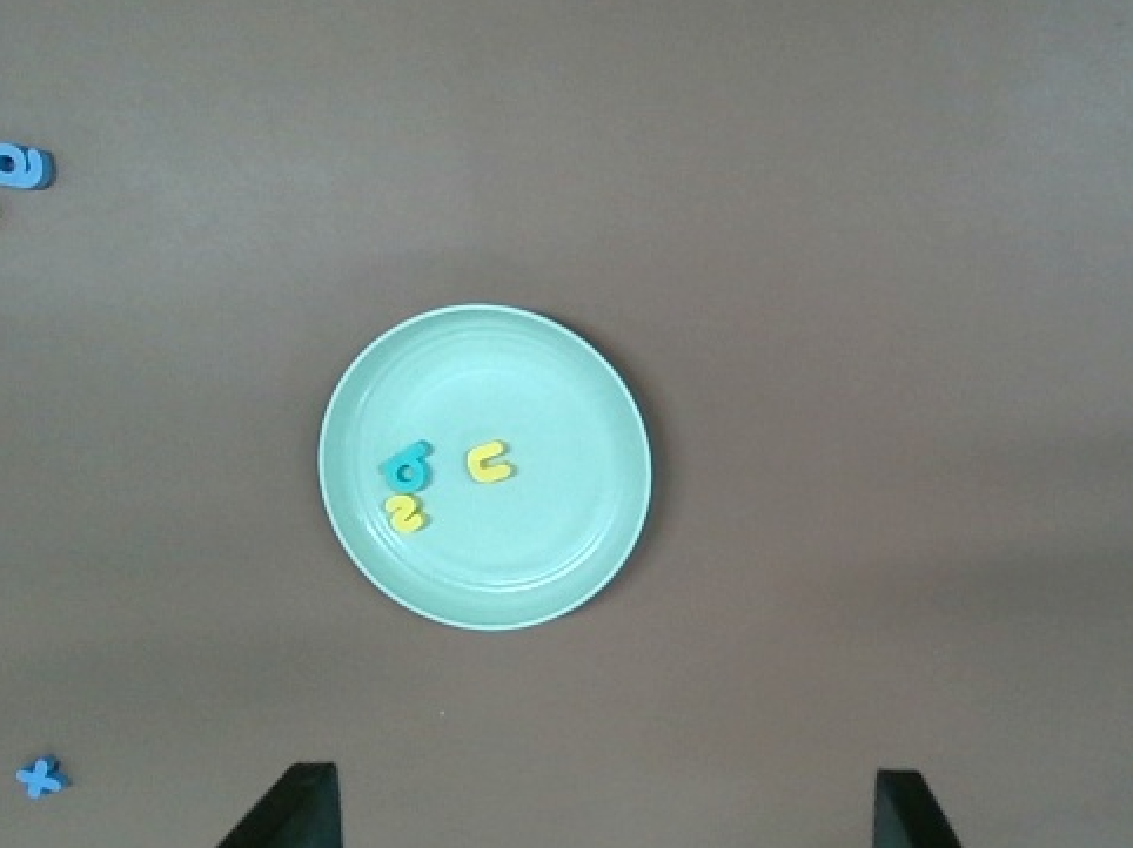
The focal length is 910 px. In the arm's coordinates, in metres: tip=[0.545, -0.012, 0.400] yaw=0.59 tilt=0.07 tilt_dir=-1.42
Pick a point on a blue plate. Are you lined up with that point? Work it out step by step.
Blue plate: at (515, 550)
Where the gripper would land: (669, 442)
Error right in the picture ≈ -0.097 m
Error up in the picture ≈ -0.068 m
Picture right, in the arm's axes = (cos(yaw), sin(yaw)) = (cos(0.59), sin(0.59)) = (0.831, 0.556)
Picture up, in the arm's axes = (-sin(yaw), cos(yaw)) = (-0.556, 0.831)
Move = error right × picture right + error up × picture up = -0.097 × (0.831, 0.556) + (-0.068) × (-0.556, 0.831) = (-0.043, -0.110) m
Target = tip + move = (0.545, -0.012) + (-0.043, -0.110) = (0.502, -0.122) m
Length of the move = √((-0.043)² + (-0.110)²) = 0.118 m
Lined up (within 0.02 m)? 0.118 ≥ 0.02, so no
